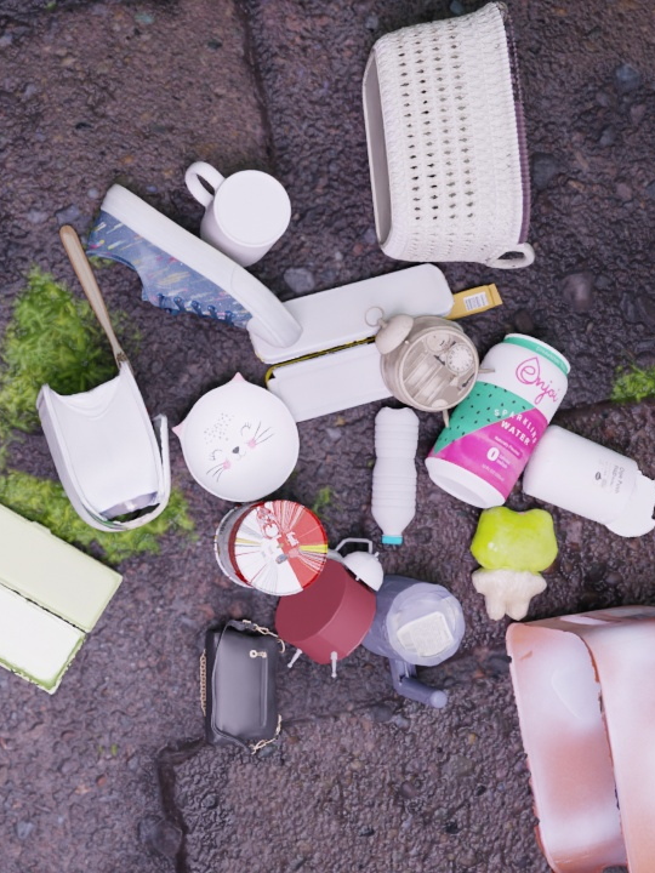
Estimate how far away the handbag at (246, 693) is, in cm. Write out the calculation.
Edge pixels: (242, 621), (239, 746)
Real size ≈ 12.1 cm
Size in pixels = sqrt((242 - 239)^2 + (746 - 621)^2) = 125 px
Focal length ≈ 1110 px
Distance = focal length * real size / size in pixels = 1110 * 12.1 / 125 = 107.4 cm
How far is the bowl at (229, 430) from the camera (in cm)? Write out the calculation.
Edge pixels: (198, 399), (283, 485)
Real size ≈ 11.9 cm
Size in pixels = sqrt((283 - 198)^2 + (485 - 399)^2) = 121 px
Distance = focal length * real size / size in pixels = 1110 * 11.9 / 121 = 109.2 cm
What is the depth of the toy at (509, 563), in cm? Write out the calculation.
Edge pixels: (514, 510), (514, 620)
Real size ≈ 11.3 cm
Size in pixels = 620 - 510 = 110 px
Distance = focal length * real size / size in pixels = 1110 * 11.3 / 110 = 114.0 cm
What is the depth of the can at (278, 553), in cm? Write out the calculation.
Edge pixels: (214, 547), (328, 547)
Real size ≈ 11.0 cm
Size in pixels = 328 - 214 = 114 px
Distance = focal length * real size / size in pixels = 1110 * 11.0 / 114 = 107.1 cm
